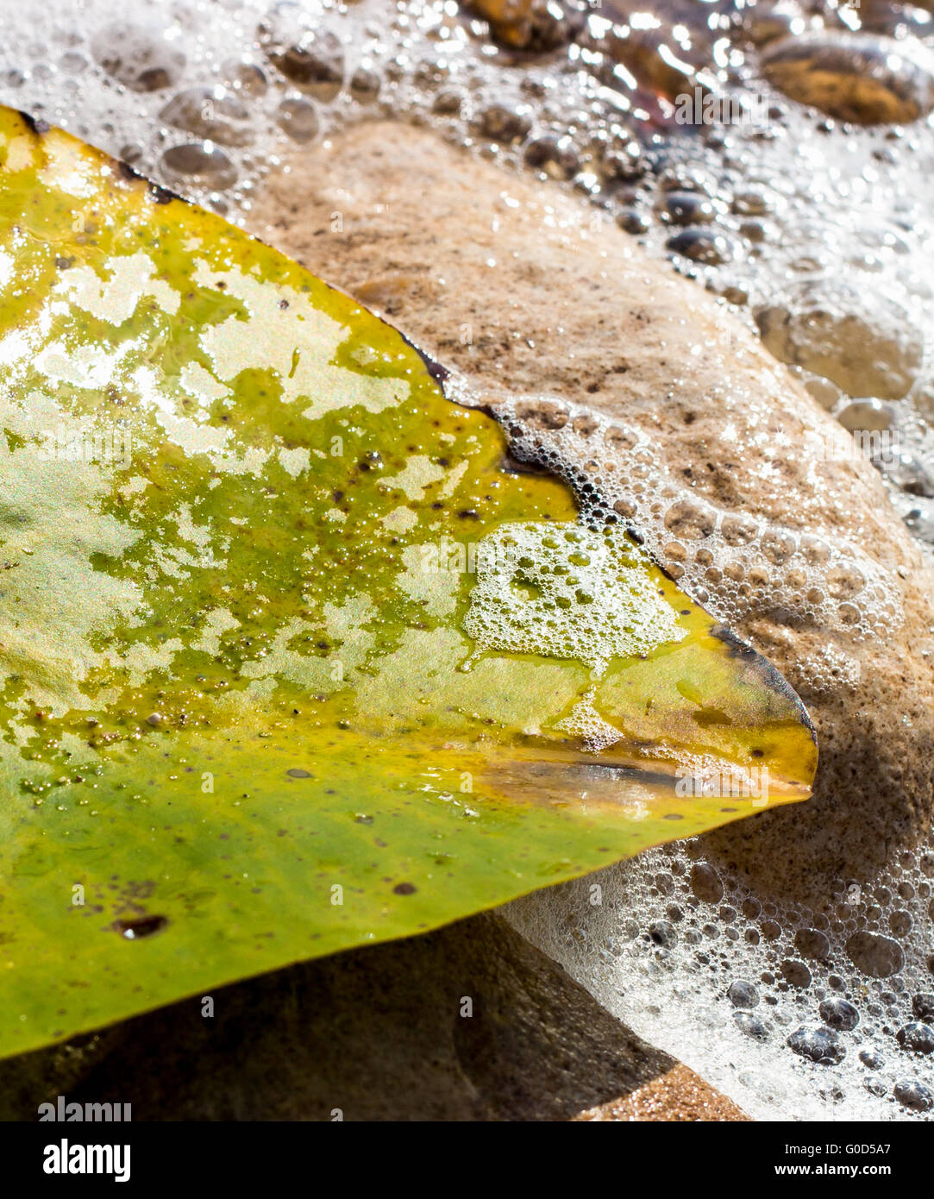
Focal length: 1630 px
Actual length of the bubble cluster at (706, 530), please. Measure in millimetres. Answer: Approx. 75 millimetres.
